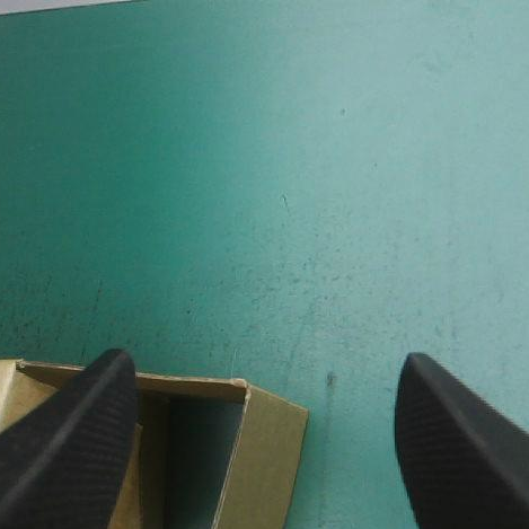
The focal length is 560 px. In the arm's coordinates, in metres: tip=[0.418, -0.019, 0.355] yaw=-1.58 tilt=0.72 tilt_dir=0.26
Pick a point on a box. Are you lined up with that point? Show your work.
Box: at (272, 452)
Going straight down, the gripper lands at: (351, 423)
Offset right in the picture: about -0.042 m
Offset up in the picture: about -0.017 m
Picture right, in the arm's axes = (cos(yaw), sin(yaw)) = (cos(-1.58), sin(-1.58)) = (-0.009, -1.000)
Picture up, in the arm's axes = (-sin(yaw), cos(yaw)) = (1.000, -0.009)
Move = offset right * picture right + offset up * picture up = -0.042 * (-0.009, -1.000) + (-0.017) * (1.000, -0.009) = (-0.017, 0.042) m
Goal = tip + move = (0.418, -0.019) + (-0.017, 0.042) = (0.401, 0.023) m
Length of the move = sqrt((-0.017)^2 + 0.042^2) = 0.045 m
Lined up (within 0.02 m)? 0.045 >= 0.02, so no
